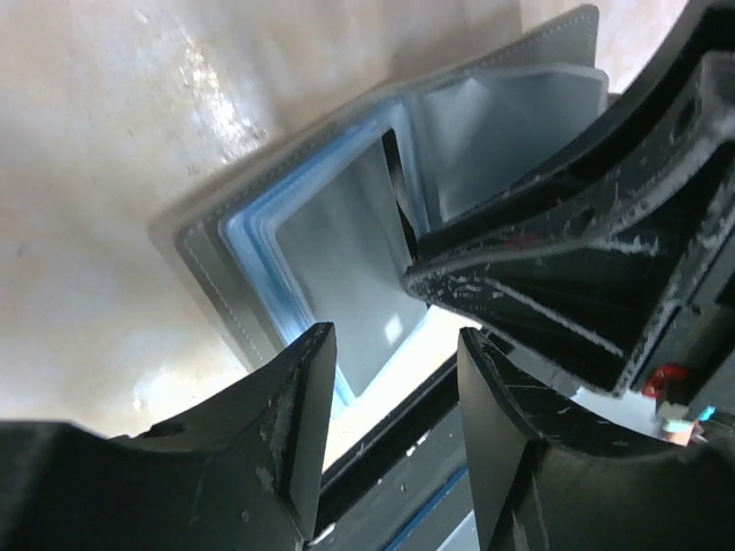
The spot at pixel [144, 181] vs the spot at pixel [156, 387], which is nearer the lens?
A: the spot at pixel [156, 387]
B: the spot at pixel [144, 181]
B
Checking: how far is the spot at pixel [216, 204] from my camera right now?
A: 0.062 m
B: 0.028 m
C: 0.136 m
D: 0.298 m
C
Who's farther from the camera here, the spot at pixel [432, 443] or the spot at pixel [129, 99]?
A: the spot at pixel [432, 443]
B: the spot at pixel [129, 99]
A
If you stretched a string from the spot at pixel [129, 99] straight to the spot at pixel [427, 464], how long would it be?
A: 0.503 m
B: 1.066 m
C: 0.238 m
C
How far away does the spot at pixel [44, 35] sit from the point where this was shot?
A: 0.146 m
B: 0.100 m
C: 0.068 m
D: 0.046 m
B
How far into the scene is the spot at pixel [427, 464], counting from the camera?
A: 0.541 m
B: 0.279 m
B
